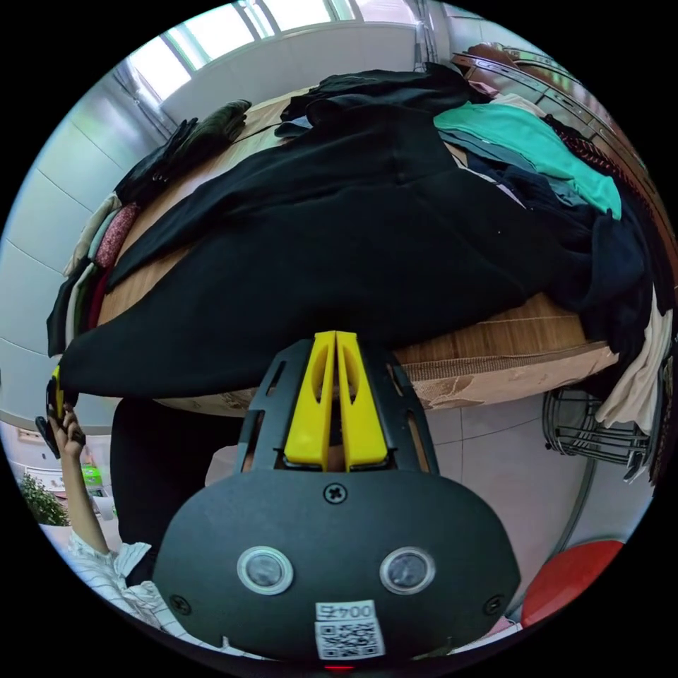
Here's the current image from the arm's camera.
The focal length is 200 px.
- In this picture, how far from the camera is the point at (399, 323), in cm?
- Around 16.2 centimetres
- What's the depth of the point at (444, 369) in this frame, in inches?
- Around 6.6 inches
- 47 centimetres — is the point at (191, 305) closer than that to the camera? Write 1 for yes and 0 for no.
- 1
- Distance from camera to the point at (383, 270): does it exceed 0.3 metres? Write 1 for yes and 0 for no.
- 0
